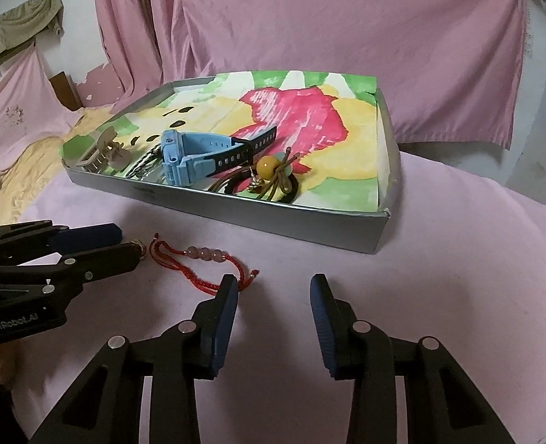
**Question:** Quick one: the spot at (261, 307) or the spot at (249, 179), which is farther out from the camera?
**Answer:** The spot at (249, 179) is further.

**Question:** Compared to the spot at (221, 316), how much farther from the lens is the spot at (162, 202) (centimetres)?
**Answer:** That's about 8.4 cm.

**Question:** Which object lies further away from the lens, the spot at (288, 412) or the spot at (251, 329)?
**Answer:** The spot at (251, 329) is more distant.

